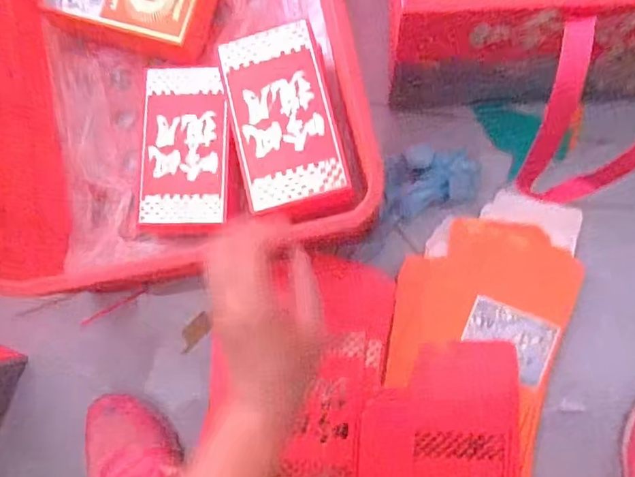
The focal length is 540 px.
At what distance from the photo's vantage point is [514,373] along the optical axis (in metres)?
0.519

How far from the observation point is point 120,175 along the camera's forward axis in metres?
0.590

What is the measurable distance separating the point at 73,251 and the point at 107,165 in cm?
10.1

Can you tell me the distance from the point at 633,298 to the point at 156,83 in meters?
0.542

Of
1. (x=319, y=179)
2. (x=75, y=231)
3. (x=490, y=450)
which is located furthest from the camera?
(x=75, y=231)

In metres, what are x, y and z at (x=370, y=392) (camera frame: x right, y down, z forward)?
(0.053, 0.153, 0.534)

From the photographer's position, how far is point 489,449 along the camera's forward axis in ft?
1.688

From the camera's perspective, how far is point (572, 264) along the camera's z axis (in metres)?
0.533

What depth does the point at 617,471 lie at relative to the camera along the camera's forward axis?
21.20 inches

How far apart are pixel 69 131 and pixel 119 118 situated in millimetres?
56

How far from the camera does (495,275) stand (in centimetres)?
54.4

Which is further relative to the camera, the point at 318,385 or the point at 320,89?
the point at 318,385

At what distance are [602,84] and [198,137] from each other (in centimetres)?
40.3

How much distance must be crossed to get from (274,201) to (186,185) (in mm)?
113

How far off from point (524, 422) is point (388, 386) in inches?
5.26

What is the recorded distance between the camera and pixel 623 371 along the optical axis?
0.547 metres

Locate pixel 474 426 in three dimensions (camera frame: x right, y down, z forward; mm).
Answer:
(152, 182, 519)

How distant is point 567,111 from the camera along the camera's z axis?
0.405 meters

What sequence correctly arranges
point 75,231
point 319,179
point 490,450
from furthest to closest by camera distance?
1. point 75,231
2. point 490,450
3. point 319,179

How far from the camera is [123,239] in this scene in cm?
55.6

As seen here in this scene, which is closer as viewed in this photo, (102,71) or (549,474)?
(549,474)

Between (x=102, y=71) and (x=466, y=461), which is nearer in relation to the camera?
(x=466, y=461)

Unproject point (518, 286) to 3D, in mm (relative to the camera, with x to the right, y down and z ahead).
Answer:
(203, 48, 541)
